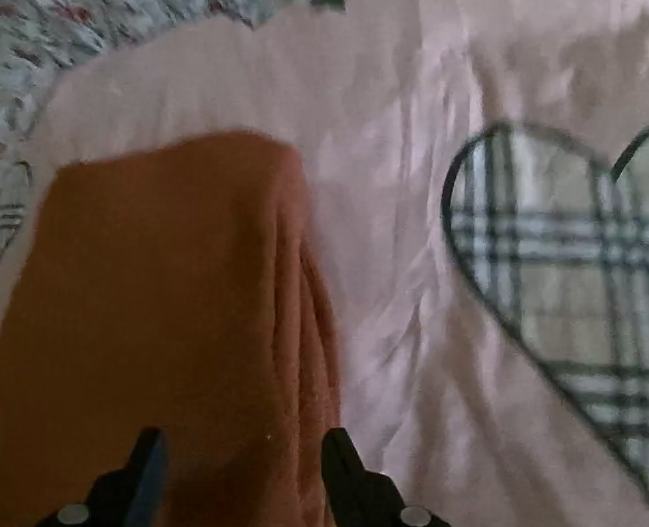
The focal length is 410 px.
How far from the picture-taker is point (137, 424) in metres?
0.153

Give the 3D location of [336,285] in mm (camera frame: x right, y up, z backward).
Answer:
(6, -11, -207)

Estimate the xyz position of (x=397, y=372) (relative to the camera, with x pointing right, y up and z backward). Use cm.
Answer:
(3.4, -4.8, -17.9)

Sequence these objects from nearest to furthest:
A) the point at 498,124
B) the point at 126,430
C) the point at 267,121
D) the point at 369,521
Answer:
the point at 369,521 < the point at 126,430 < the point at 498,124 < the point at 267,121

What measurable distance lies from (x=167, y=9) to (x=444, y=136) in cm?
33.8

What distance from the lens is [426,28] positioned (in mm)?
250

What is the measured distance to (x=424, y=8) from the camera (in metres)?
0.256

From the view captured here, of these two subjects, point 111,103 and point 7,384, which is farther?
point 111,103

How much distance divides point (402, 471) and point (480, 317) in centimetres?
7.9

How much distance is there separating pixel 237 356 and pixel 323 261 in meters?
0.078

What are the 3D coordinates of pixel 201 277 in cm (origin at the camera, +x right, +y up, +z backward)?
(-5.6, -0.6, -18.0)

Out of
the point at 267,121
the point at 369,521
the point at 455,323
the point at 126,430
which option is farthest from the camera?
the point at 267,121

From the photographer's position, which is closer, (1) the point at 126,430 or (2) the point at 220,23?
(1) the point at 126,430

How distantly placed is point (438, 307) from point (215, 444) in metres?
0.119

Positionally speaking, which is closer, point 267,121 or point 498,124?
point 498,124

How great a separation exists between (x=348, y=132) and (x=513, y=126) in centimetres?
10.0

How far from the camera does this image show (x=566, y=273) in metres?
0.175

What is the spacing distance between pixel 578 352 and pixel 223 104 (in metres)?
0.272

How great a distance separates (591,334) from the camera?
156 mm

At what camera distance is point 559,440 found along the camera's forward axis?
13.7 cm

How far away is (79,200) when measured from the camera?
0.814 feet

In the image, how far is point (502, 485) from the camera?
0.447ft

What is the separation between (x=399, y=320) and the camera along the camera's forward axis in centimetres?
19.2
